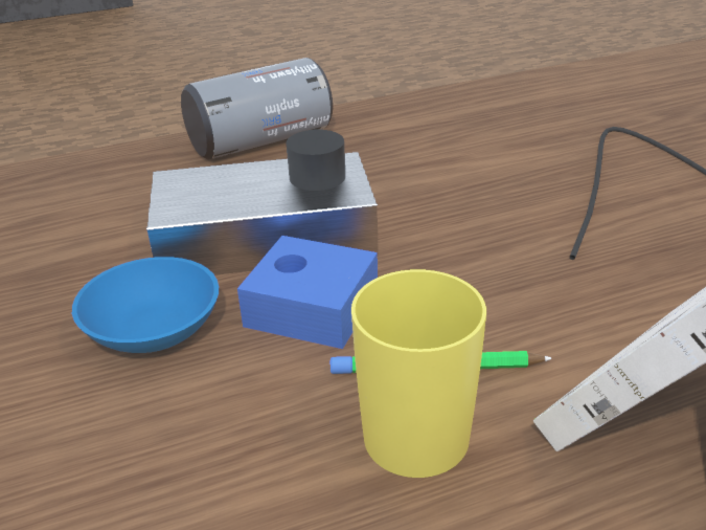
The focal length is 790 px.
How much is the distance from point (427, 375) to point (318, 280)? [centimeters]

15 cm

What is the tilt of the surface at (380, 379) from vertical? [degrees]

2°

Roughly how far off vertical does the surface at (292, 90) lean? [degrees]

37°

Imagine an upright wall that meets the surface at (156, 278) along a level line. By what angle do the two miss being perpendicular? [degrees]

54°

